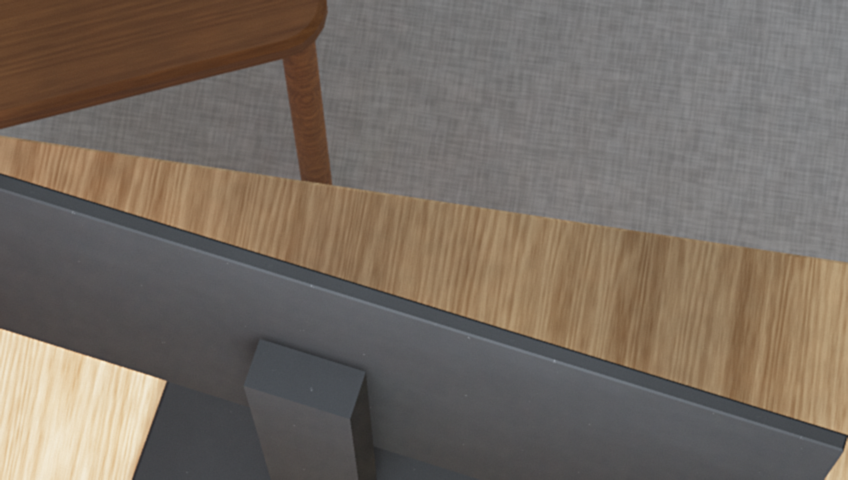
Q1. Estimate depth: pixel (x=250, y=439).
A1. 1.61 meters

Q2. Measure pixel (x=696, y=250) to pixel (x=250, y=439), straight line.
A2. 0.29 meters

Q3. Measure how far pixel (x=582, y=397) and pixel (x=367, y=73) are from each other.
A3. 1.36 meters

